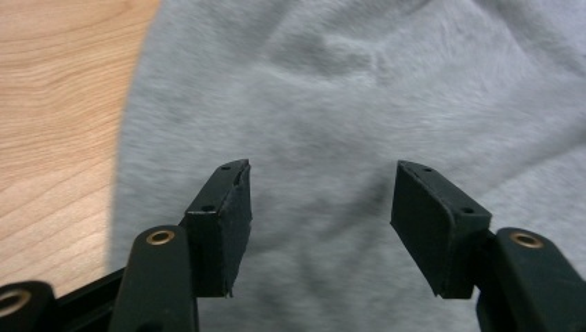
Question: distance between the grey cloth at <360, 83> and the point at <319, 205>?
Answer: About 7.0 cm.

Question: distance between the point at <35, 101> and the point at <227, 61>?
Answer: About 8.8 cm.

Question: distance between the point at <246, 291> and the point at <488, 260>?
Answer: About 6.4 cm.

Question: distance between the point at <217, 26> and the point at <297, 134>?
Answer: About 7.7 cm.

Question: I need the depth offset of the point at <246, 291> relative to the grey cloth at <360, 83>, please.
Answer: About -5.4 cm.

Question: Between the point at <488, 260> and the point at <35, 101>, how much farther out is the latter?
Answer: About 7.0 cm.

